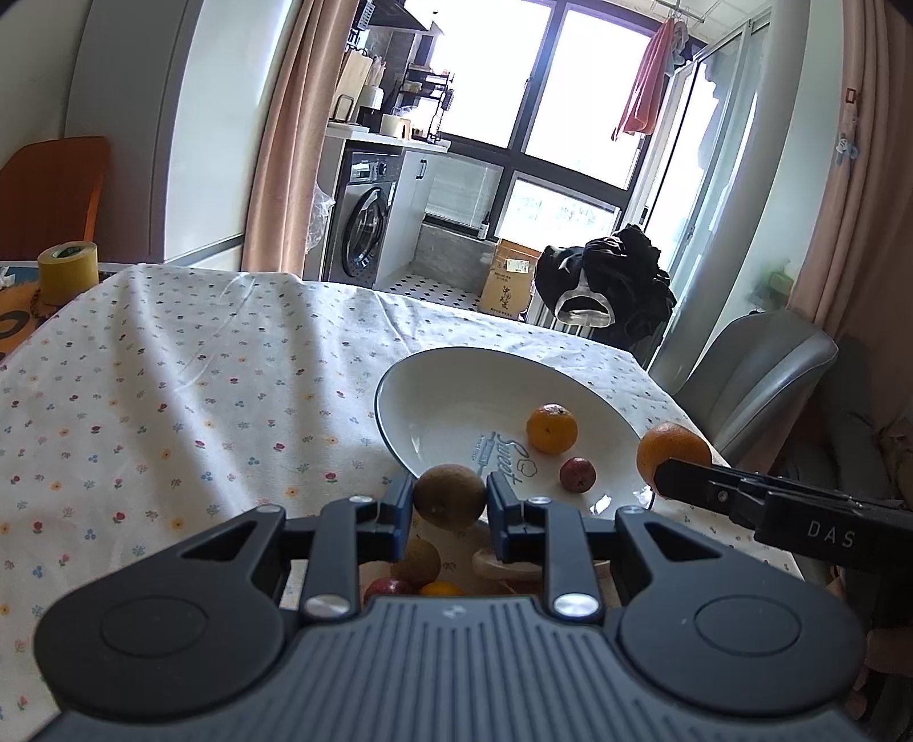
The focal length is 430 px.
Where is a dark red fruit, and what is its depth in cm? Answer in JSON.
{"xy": [578, 475], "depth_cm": 28.9}
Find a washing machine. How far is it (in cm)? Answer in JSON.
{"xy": [369, 176], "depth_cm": 168.7}
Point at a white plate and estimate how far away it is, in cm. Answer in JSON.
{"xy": [445, 405], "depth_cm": 33.2}
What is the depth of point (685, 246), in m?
1.414
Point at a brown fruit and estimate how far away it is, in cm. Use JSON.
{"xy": [448, 495], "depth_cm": 13.2}
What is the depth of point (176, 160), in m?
0.693
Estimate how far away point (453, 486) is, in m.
0.133
